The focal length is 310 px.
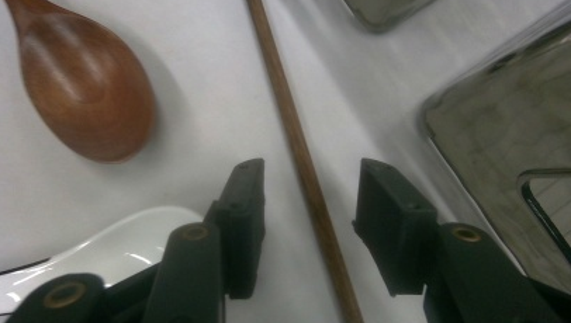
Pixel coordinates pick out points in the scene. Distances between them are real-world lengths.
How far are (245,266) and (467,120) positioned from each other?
0.088 m

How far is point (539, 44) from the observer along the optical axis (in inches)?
2.98

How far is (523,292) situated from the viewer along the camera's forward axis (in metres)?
0.051

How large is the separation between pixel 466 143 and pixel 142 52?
13.3 centimetres

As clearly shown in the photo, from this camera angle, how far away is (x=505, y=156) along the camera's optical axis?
97 mm

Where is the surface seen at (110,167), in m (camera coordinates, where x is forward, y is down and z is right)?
(0.124, 0.003, -0.072)

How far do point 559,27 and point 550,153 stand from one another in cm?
3.2

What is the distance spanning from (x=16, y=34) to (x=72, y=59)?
2.8 cm

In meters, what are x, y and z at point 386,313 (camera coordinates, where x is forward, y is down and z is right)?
(0.127, 0.064, 0.042)

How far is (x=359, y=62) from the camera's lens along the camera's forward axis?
5.17 inches

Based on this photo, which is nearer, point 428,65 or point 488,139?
point 488,139

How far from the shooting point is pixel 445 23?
0.134 metres

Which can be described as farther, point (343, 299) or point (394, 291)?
point (343, 299)

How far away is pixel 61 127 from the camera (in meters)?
0.108

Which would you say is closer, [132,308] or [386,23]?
[132,308]

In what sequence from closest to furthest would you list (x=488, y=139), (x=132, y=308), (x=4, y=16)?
(x=132, y=308)
(x=488, y=139)
(x=4, y=16)

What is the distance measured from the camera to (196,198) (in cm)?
12.5

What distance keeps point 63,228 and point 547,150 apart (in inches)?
6.61

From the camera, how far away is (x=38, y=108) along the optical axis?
11.0cm

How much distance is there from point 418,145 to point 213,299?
0.110 meters

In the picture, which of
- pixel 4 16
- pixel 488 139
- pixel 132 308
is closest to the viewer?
pixel 132 308

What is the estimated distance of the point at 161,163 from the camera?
125 millimetres

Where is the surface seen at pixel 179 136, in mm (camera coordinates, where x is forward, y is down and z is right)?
(126, -10, -44)
